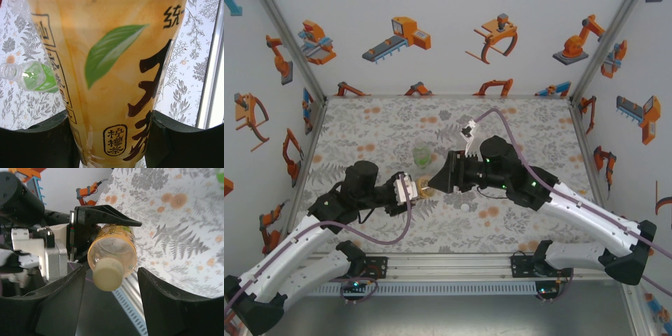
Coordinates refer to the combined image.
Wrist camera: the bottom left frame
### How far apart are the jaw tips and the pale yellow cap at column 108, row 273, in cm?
about 1.2 cm

